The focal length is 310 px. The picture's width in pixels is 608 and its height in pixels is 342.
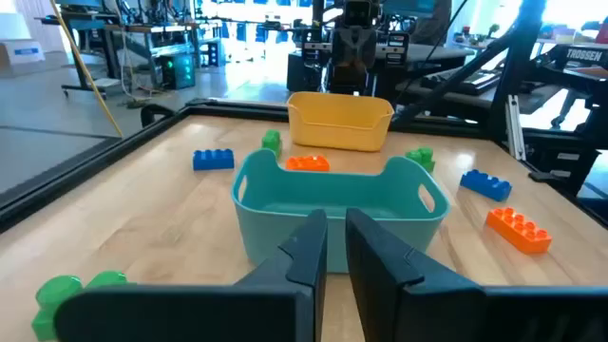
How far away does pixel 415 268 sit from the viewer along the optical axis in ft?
0.212

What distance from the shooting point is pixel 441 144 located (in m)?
0.659

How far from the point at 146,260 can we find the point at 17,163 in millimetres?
2722

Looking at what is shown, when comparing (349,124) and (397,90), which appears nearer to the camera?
(349,124)

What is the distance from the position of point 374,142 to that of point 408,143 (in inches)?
4.58

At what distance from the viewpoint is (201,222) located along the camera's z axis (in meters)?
0.366

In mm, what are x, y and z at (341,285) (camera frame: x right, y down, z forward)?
(33, 106, 291)

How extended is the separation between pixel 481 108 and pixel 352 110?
369 mm

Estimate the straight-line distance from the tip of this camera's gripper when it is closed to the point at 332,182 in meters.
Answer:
0.287

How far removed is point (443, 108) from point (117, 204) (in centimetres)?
78.9

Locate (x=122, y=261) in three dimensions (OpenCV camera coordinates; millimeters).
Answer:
(-182, 86, 301)

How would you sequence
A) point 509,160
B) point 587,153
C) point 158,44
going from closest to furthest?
point 509,160, point 587,153, point 158,44

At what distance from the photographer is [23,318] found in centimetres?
24.1

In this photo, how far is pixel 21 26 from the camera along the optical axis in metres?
4.360

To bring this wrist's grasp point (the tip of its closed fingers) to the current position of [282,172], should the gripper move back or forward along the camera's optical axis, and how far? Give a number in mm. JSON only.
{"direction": "forward", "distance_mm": 280}

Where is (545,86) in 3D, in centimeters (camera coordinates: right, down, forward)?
(75.5, -27.6, 96.1)

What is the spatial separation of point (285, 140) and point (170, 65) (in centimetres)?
422.6

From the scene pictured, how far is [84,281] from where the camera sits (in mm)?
276

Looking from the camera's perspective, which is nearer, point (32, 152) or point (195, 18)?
point (32, 152)

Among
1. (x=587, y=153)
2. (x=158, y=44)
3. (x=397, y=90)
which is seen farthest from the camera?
(x=158, y=44)

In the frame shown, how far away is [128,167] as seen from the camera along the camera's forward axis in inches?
18.92

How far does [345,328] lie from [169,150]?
0.444 meters

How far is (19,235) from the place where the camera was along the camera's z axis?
0.327m

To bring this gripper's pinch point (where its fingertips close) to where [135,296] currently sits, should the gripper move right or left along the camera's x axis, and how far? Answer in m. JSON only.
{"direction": "left", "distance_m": 0.030}

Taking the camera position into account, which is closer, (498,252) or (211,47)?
(498,252)

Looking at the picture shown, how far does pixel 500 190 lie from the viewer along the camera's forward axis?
1.478 feet

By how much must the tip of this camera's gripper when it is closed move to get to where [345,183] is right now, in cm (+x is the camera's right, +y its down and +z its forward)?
(3.9, -0.7, 28.7)
